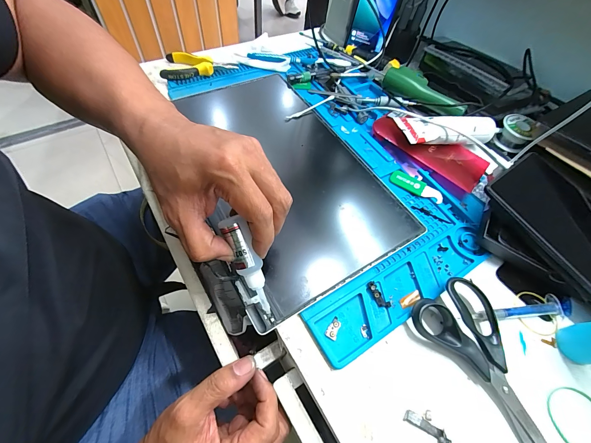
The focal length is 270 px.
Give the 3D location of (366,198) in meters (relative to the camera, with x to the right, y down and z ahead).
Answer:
(0.246, -0.081, 0.946)

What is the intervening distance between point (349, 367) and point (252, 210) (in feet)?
0.551

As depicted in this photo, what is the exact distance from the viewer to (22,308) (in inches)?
8.13

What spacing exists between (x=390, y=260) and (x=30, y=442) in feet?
1.127

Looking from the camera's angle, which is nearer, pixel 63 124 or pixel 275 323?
pixel 275 323

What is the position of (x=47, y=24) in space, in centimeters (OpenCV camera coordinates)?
(-23.2, -18.5, 25.5)

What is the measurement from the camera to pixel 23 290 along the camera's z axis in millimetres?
211

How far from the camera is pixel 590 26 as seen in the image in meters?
0.472

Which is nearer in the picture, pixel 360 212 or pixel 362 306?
pixel 362 306

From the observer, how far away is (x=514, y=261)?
1.019ft

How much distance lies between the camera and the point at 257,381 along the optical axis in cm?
25.0

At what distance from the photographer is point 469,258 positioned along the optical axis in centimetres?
31.7

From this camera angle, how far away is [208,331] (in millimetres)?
272

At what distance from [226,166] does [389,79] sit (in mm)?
384

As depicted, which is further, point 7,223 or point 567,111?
point 567,111

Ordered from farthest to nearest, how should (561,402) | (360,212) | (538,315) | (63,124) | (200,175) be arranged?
(63,124)
(360,212)
(538,315)
(561,402)
(200,175)

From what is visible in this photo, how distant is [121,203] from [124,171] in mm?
928

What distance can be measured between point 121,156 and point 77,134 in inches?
11.85

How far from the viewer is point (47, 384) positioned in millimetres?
214

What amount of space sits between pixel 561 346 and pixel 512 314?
54 mm

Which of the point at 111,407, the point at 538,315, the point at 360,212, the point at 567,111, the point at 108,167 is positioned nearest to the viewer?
the point at 538,315

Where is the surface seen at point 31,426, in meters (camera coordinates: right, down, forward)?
(-0.194, 0.151, 0.201)

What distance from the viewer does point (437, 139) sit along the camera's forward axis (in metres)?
0.376
